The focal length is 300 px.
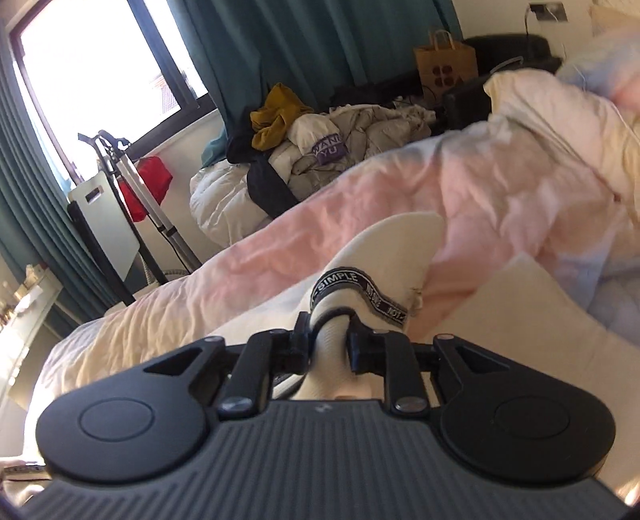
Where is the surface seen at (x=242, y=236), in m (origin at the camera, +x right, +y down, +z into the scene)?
(-0.259, -0.041, 0.903)

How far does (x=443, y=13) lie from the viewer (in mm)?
1149

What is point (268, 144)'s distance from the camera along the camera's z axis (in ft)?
3.192

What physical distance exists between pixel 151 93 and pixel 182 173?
515mm

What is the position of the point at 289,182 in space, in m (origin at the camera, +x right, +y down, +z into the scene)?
(-0.116, -0.213, 0.934)

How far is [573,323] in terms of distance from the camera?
7.09 inches

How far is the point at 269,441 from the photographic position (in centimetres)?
4.6

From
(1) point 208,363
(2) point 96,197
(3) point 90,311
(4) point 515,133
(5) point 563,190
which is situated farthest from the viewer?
(3) point 90,311

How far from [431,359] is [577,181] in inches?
15.60

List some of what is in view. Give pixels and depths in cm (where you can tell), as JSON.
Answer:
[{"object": "brown paper bag", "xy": [444, 60], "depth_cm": 105.0}, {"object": "printed band", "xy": [360, 288]}]

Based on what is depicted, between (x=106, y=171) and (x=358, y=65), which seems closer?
(x=106, y=171)

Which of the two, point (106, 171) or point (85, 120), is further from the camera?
point (85, 120)

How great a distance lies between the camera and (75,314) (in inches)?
52.30

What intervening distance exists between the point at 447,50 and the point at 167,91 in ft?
4.600

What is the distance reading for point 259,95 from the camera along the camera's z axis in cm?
116.6

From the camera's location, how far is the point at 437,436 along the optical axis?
4.6cm

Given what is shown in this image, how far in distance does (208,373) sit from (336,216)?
0.342 metres

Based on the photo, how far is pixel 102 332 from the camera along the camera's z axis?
17.36 inches
